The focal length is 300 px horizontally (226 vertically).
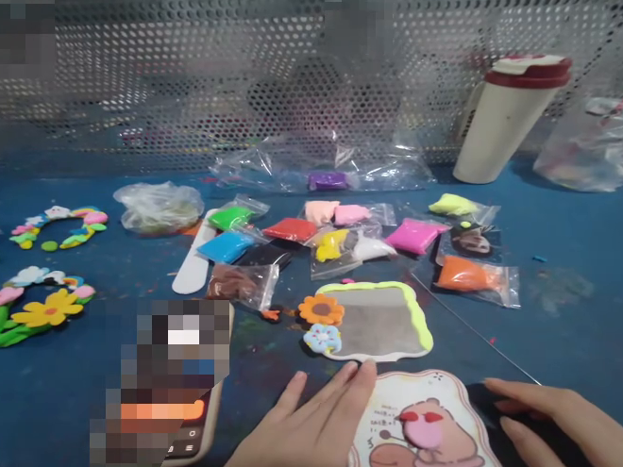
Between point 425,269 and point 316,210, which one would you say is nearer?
point 425,269

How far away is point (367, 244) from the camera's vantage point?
0.343 meters

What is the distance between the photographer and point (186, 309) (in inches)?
11.75

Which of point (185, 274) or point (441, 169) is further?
point (441, 169)

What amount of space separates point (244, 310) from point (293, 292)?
5.5cm

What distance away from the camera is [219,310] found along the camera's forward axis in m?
0.291

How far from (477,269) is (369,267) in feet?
0.362

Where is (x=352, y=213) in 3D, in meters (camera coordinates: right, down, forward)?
(0.056, -0.034, 0.404)

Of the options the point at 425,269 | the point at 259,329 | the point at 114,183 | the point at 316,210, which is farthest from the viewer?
the point at 114,183

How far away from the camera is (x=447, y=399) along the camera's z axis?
0.204 meters

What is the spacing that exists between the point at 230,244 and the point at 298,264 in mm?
87

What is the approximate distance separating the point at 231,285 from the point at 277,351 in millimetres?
94

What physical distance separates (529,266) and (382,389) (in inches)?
9.76

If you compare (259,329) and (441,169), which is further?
(441,169)

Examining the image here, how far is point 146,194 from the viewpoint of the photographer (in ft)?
1.337

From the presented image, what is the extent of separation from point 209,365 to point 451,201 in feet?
1.255

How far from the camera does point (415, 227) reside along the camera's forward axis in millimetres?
373

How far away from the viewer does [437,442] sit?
0.179 m

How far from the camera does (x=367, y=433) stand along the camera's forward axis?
188 millimetres

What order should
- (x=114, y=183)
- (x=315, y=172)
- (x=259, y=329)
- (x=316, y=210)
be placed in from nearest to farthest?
(x=259, y=329) → (x=316, y=210) → (x=315, y=172) → (x=114, y=183)

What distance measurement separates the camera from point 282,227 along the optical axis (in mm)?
373

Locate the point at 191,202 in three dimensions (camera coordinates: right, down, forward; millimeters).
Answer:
(-165, -54, 427)

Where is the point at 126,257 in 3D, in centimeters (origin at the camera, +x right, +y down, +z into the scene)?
(-23.1, 4.1, 37.9)
